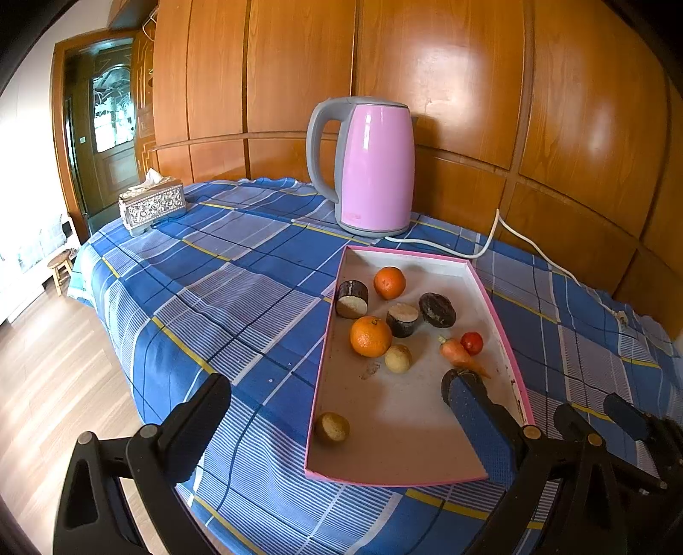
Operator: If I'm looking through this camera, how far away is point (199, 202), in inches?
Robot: Close to 24.0 inches.
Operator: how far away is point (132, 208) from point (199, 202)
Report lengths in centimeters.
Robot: Looks like 20.8 centimeters.
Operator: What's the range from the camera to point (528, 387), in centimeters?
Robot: I'd say 22.1 centimeters.
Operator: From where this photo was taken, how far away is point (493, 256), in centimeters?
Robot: 43.2 centimeters from the camera.
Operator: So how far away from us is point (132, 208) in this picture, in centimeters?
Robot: Around 43.0 centimeters.
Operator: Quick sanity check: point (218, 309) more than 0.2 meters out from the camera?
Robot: Yes
